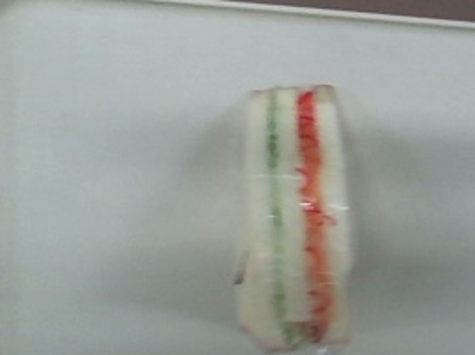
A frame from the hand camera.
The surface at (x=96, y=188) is 0.0in above the table.
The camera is 15.5in above the table.
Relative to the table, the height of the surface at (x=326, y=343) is 4.1in.
